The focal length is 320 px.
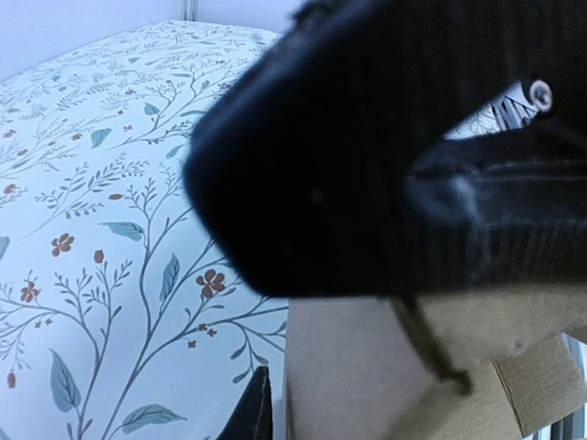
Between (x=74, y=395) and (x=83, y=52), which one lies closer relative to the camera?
(x=74, y=395)

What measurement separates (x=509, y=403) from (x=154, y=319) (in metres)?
0.178

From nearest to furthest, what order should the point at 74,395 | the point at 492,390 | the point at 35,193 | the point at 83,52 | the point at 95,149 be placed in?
the point at 74,395
the point at 492,390
the point at 35,193
the point at 95,149
the point at 83,52

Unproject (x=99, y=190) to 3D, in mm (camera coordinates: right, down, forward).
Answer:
(-131, -20, 189)

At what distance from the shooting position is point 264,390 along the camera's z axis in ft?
0.251

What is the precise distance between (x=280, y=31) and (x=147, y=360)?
0.669 meters

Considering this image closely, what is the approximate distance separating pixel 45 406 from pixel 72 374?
0.021 metres

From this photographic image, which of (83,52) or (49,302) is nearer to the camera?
(49,302)

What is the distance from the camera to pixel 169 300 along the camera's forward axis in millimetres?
143

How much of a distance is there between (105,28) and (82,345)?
63.0 cm

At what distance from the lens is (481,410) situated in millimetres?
114

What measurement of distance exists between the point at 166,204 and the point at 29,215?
0.332ft

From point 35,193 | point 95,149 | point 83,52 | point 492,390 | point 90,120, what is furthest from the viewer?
point 83,52

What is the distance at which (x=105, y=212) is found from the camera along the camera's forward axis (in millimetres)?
176

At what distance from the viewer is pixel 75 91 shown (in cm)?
30.2

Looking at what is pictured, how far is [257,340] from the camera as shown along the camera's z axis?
0.135m

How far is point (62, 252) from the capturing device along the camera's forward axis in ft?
0.492

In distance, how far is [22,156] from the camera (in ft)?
0.675

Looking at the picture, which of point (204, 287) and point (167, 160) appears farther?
point (167, 160)

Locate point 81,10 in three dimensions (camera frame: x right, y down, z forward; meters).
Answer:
(-0.390, -0.384, 0.410)

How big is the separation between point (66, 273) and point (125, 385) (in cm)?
7.3

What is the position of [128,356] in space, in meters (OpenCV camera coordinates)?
(-0.072, 0.060, 0.119)

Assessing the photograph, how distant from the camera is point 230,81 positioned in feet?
1.105
